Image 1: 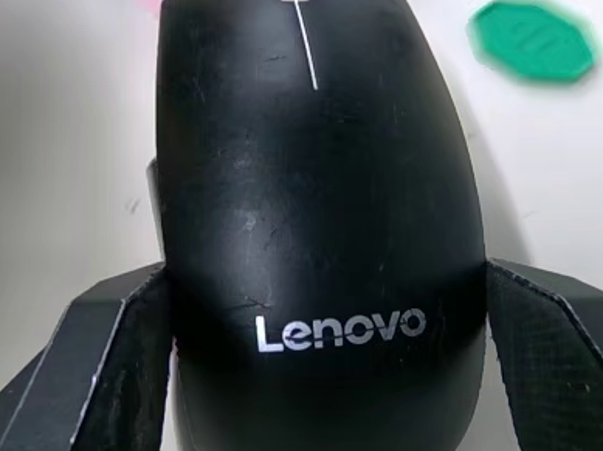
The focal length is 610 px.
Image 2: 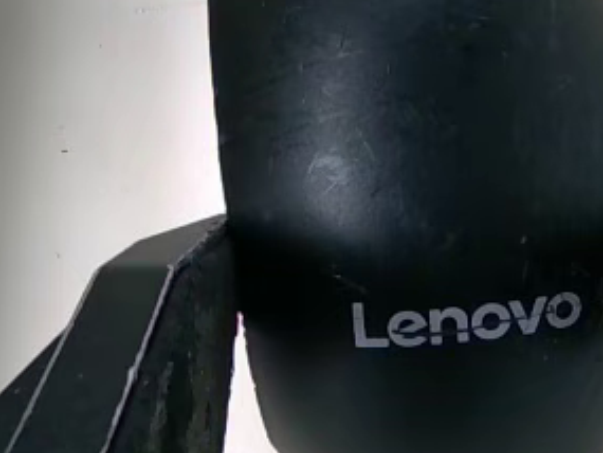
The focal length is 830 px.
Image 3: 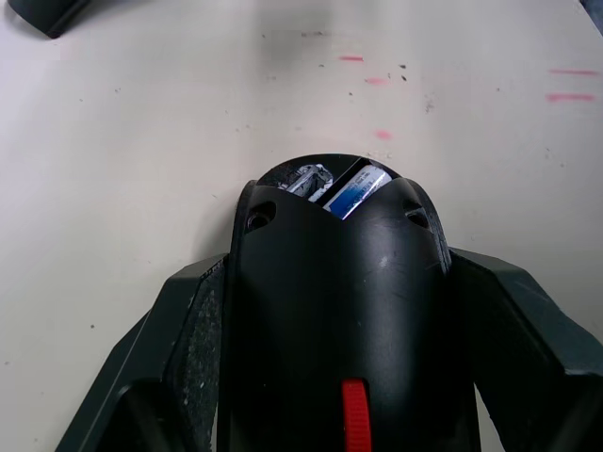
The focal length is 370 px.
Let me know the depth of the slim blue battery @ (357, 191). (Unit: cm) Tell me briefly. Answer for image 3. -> Roughly 10.2 cm.
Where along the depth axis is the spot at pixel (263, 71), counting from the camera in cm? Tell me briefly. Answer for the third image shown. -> About 18.2 cm from the camera.
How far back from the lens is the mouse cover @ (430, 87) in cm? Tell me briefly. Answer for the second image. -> About 9.5 cm.
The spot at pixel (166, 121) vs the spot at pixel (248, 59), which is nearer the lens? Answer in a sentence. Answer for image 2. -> Pretty sure it's the spot at pixel (248, 59).
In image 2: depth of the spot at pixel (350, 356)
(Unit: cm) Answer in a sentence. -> I'd estimate 9.5 cm.
